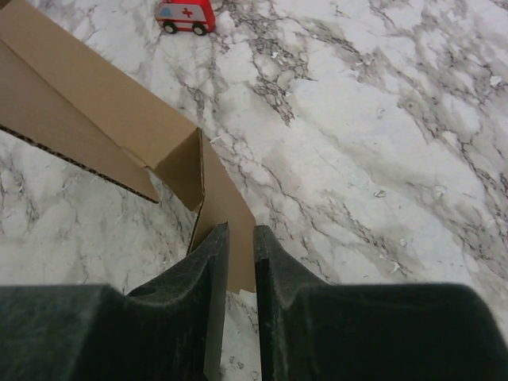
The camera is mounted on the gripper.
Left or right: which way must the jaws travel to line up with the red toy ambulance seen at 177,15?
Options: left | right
left

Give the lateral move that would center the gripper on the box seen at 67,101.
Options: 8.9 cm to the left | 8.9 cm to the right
8.9 cm to the left

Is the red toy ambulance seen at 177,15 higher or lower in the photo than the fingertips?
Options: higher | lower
higher

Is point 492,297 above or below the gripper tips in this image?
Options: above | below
below

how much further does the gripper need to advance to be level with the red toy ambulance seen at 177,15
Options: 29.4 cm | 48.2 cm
29.4 cm

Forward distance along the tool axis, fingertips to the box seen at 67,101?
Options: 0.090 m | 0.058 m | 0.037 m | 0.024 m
0.058 m

